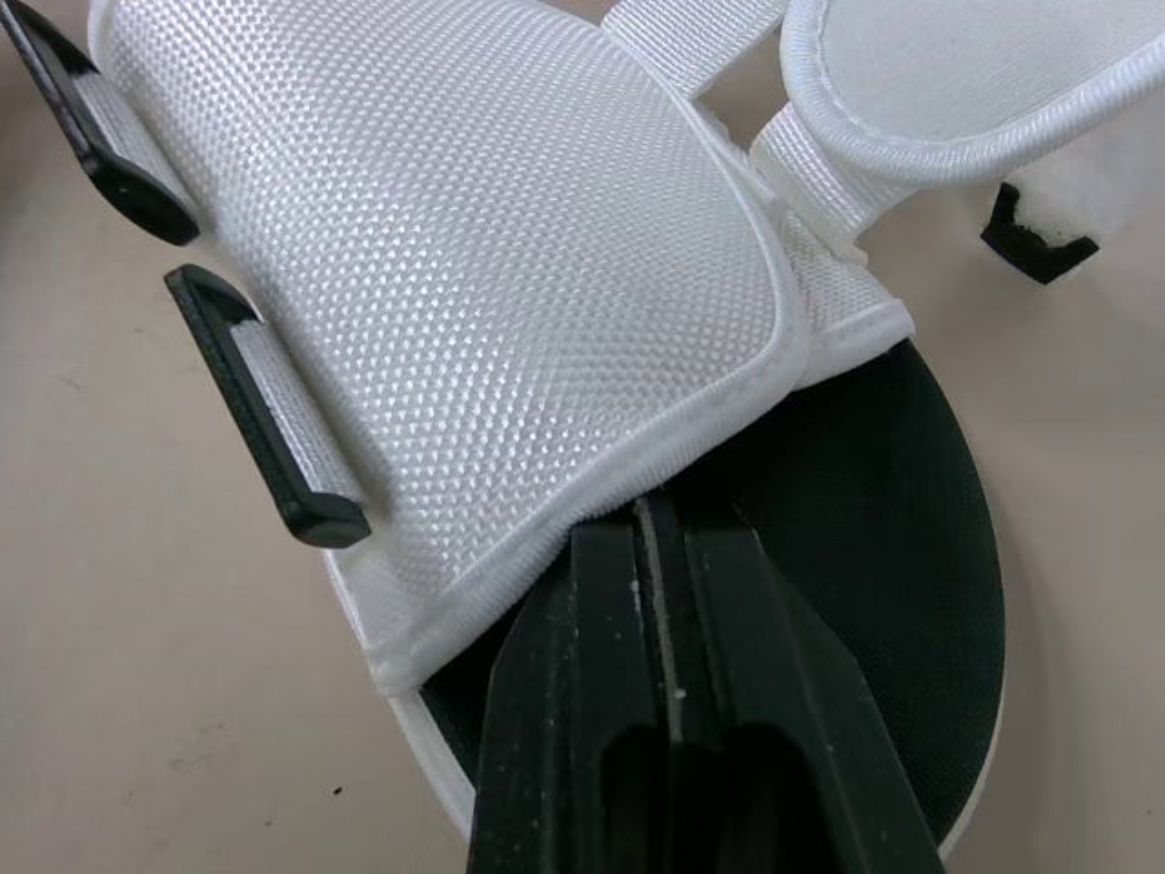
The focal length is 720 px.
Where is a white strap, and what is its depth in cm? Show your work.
Location: (840, 199)
Opposite edges: (758, 139), (872, 220)
Apparent size = sqrt((872 - 758)^2 + (220 - 139)^2) = 140 px
Actual size: about 2.3 cm
Distance = focal length * actual size / apparent size = 720 * 2.3 / 140 = 11.8 cm
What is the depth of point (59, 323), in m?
0.15
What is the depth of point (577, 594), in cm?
6.8
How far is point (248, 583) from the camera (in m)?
0.12
